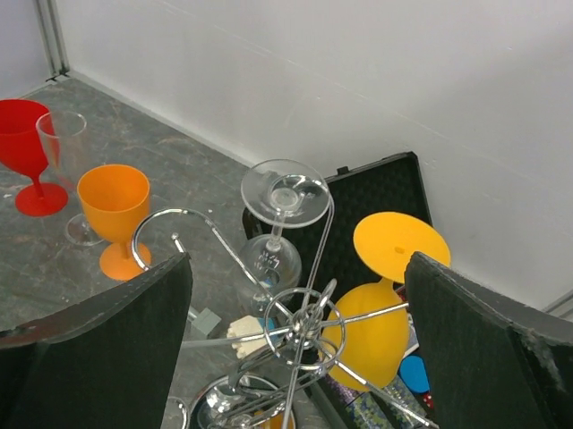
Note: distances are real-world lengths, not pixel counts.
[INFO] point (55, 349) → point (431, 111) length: 63.6 centimetres
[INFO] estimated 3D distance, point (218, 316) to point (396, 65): 47.2 centimetres
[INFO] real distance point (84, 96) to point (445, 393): 93.2 centimetres
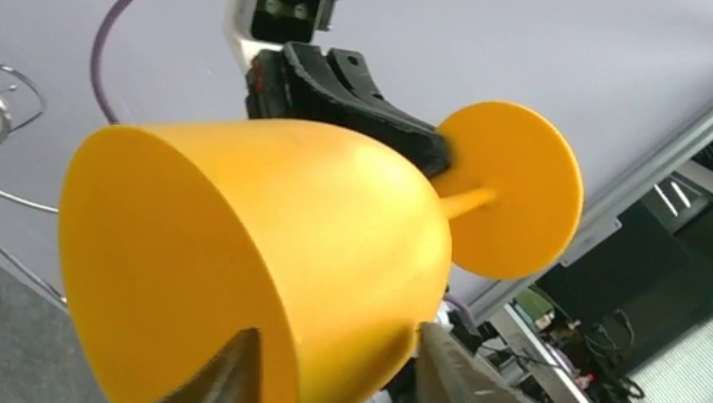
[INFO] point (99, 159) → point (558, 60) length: 72.7 centimetres
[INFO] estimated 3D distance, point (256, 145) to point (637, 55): 76.9 centimetres
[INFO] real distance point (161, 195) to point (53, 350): 71.6 centimetres
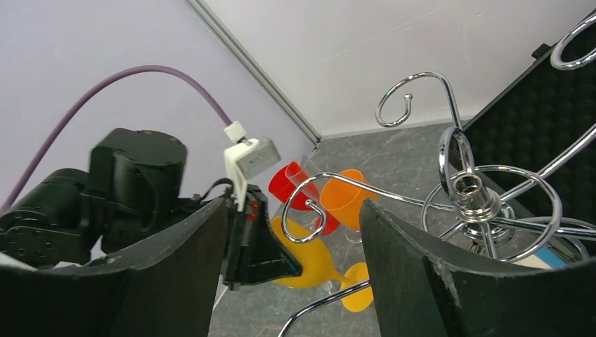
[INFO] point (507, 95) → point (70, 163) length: 83.4 centimetres
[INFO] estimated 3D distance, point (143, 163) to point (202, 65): 70.2 centimetres
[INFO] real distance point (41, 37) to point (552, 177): 93.6 centimetres
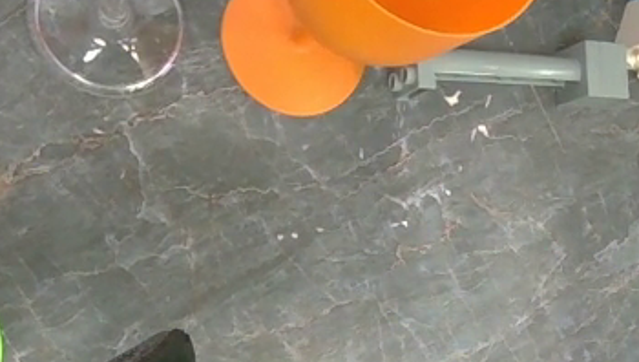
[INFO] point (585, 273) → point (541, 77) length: 11.9 centimetres
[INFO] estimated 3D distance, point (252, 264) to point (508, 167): 15.6 centimetres
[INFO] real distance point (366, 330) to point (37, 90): 19.0 centimetres
